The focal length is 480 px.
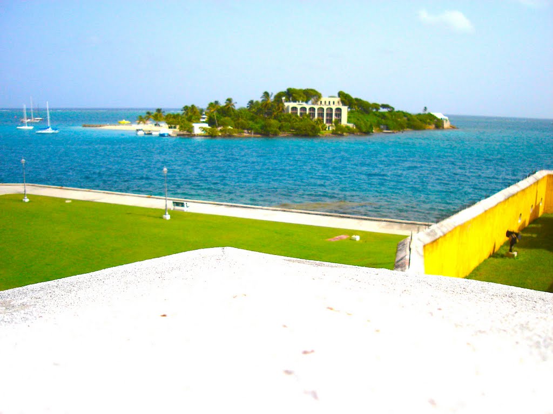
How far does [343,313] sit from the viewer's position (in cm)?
429

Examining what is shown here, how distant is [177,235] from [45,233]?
16.3 feet

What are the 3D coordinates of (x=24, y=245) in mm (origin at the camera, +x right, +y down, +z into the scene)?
(-8585, 1313, 16188)

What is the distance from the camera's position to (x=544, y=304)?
4816 mm

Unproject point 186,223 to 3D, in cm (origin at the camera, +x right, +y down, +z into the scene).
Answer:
(-399, 75, 2098)

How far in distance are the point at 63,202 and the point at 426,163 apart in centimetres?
6448

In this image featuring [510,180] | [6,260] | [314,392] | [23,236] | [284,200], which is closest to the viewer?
[314,392]

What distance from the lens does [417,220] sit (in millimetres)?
33844

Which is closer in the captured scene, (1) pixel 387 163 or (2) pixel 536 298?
(2) pixel 536 298

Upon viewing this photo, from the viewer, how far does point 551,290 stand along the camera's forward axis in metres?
12.1

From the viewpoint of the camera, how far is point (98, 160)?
74625 millimetres

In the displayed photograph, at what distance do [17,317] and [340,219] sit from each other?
63.2 feet

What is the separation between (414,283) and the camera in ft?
18.0

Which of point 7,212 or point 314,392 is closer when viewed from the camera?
point 314,392

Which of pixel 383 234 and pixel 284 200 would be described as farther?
pixel 284 200

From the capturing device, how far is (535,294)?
205 inches

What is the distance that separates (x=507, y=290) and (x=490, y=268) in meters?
9.51

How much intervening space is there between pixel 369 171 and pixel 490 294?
6272 cm

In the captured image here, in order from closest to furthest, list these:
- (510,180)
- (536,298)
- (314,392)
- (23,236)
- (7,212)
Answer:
(314,392) < (536,298) < (23,236) < (7,212) < (510,180)

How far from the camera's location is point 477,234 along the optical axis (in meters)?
13.5

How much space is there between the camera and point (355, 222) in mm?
22219

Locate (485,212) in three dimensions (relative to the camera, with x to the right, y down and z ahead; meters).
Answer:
(6.08, 0.16, 13.82)

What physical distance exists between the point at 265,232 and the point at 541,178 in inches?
481
